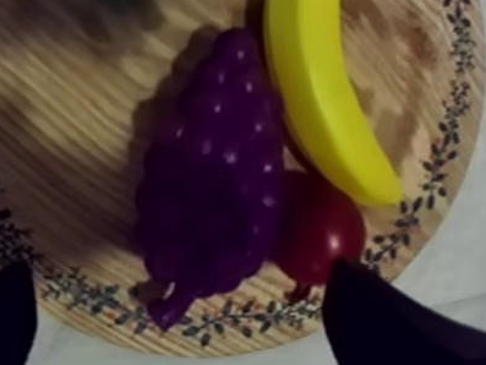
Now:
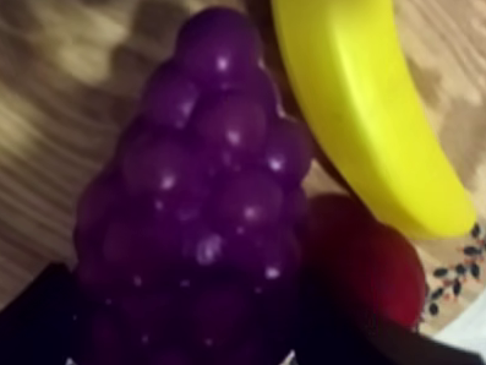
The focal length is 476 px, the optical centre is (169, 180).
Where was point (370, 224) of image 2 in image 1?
[326, 189]
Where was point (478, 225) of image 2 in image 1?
[405, 203]
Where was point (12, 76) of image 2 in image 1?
[86, 71]
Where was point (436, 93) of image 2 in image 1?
[370, 105]
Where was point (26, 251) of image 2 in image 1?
[77, 204]
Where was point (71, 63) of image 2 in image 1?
[128, 65]
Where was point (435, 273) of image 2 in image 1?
[374, 239]
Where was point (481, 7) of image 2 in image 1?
[402, 47]
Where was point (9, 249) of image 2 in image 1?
[64, 201]
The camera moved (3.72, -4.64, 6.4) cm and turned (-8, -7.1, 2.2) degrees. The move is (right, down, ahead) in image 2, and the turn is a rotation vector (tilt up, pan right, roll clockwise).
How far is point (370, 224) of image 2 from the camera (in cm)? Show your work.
In image 1: (326, 189)
Lens distortion: too large to triangulate
Depth ≈ 14.8 cm
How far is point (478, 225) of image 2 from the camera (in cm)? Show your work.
In image 1: (405, 203)
Lens distortion: too large to triangulate
Depth ≈ 17.4 cm
